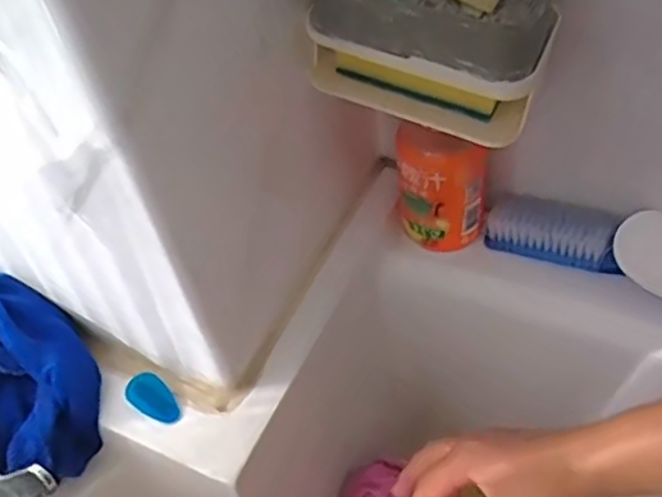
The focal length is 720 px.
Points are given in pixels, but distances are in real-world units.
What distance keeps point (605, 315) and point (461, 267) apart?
108 mm

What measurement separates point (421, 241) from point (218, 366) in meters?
0.183

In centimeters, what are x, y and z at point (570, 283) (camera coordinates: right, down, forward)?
(17.3, 2.5, 50.9)

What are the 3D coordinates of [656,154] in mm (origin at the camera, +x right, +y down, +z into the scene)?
(226, -65, 482)

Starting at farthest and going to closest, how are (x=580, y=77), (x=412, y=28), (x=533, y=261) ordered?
(x=533, y=261)
(x=580, y=77)
(x=412, y=28)

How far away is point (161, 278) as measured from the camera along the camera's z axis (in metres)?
0.387

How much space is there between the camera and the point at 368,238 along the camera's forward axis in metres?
0.570

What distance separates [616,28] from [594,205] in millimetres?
149

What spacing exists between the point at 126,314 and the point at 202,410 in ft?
0.250

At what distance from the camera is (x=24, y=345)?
0.455 m

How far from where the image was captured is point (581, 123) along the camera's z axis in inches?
19.22

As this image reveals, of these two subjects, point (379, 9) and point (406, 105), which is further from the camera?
point (406, 105)

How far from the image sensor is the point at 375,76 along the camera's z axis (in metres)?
0.416

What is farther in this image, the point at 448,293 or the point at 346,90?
the point at 448,293

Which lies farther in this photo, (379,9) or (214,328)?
(214,328)

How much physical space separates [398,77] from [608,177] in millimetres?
201

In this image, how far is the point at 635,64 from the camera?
43.7cm

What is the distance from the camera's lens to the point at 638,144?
48.2 cm

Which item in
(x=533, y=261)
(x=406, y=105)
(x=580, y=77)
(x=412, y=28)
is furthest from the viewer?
(x=533, y=261)

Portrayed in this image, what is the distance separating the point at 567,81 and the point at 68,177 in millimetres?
317

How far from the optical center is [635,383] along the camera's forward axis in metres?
0.478

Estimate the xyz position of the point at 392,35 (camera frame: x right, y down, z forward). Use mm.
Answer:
(32, -111, 367)

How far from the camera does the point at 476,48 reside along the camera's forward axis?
13.85 inches
